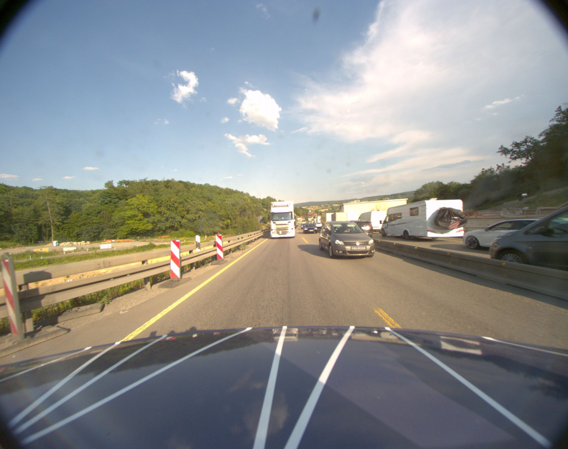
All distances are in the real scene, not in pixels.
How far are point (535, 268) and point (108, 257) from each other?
86596mm

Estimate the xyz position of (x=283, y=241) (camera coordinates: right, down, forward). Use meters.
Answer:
(-0.19, 1.34, 18.33)

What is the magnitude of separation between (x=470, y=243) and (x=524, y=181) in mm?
92224

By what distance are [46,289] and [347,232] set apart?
1041 centimetres

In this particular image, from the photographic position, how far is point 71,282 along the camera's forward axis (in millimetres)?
3539

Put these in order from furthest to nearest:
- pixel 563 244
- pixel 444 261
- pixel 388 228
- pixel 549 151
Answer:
pixel 549 151
pixel 388 228
pixel 444 261
pixel 563 244

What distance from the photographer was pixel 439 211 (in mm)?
12669

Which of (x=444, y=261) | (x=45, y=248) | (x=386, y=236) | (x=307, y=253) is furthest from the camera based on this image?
(x=45, y=248)

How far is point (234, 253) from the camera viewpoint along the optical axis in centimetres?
1218

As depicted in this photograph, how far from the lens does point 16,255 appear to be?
221ft

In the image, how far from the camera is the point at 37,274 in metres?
41.8

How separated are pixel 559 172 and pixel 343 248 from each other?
354ft

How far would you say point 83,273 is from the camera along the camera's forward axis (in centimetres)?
375

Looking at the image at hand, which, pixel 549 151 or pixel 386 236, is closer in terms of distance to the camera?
pixel 386 236

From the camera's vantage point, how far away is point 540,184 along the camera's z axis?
2203 inches

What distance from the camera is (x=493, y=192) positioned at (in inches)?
2841

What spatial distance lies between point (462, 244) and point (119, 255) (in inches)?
3369

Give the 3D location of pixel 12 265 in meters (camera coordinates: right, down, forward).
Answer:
(-78.02, 11.14, 57.11)

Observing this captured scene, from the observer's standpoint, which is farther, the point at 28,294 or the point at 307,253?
the point at 307,253

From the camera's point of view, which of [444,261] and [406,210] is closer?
[444,261]

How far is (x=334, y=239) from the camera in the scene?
29.1ft

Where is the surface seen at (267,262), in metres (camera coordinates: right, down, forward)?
(-0.78, 1.55, 8.72)

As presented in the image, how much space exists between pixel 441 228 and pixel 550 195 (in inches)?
2421
